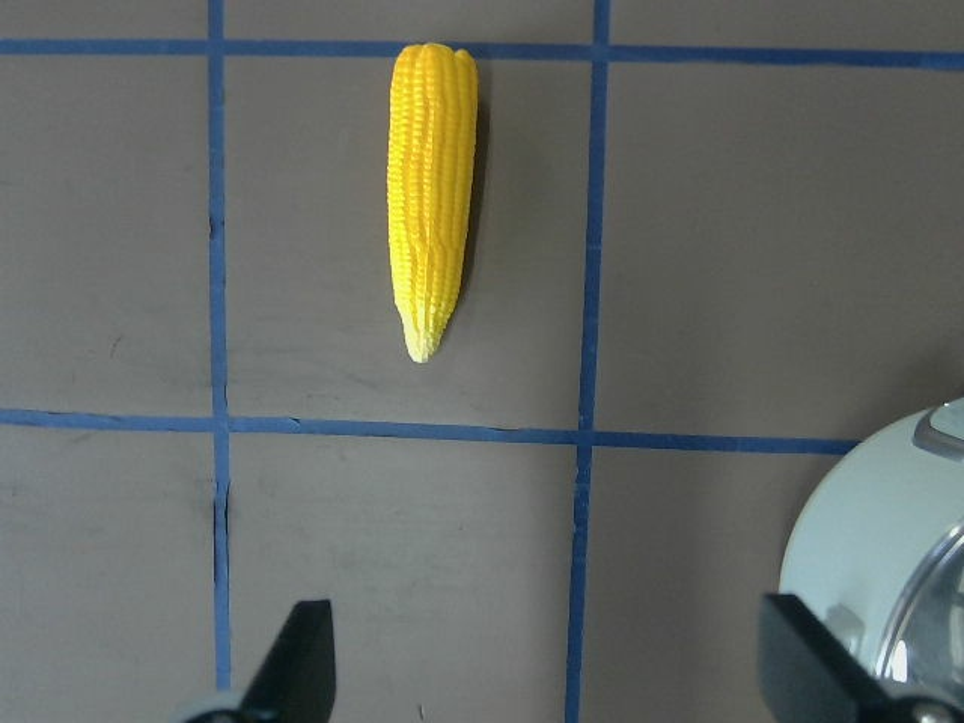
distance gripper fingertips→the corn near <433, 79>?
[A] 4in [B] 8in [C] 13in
[C] 13in

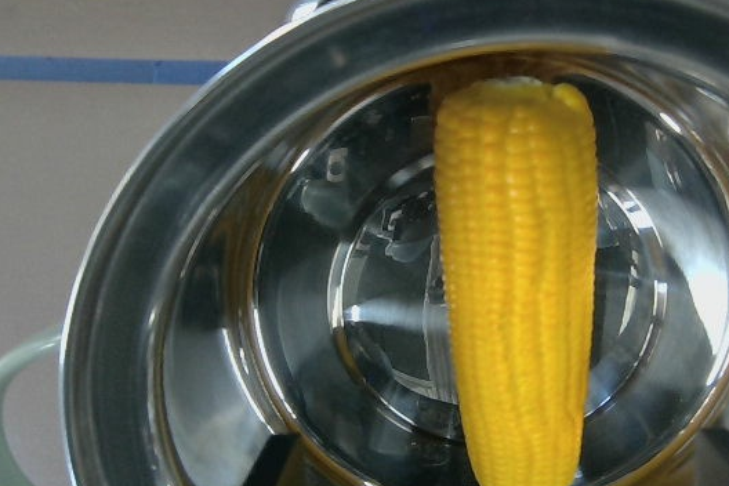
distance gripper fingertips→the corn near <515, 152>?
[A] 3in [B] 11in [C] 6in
[A] 3in

